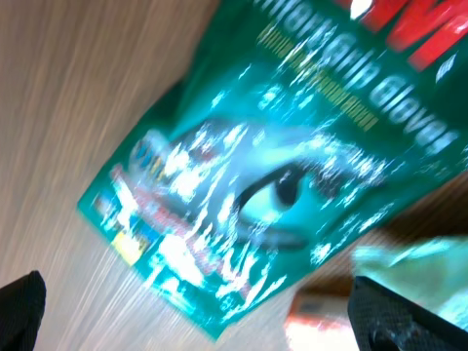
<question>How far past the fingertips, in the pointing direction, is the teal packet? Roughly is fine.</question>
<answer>Around 68 mm</answer>
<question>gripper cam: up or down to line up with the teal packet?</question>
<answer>Up</answer>
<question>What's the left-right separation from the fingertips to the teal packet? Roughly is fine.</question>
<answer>62 mm to the right</answer>
